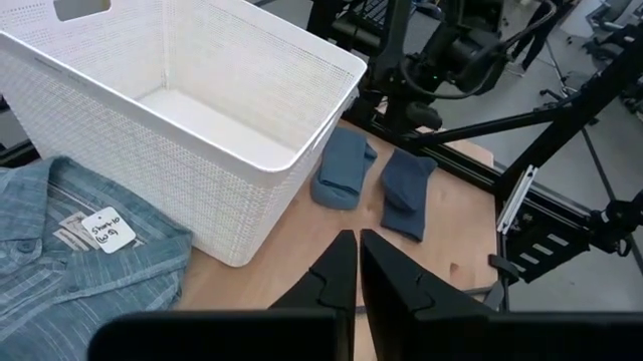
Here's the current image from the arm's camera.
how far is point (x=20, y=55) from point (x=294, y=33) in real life around 32.8 centimetres
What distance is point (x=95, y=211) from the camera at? around 37.9 centimetres
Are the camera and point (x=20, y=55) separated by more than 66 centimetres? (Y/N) N
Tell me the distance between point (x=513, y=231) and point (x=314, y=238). around 54.1 centimetres
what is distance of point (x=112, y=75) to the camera around 50.4 centimetres
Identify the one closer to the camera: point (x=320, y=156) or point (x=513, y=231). point (x=320, y=156)
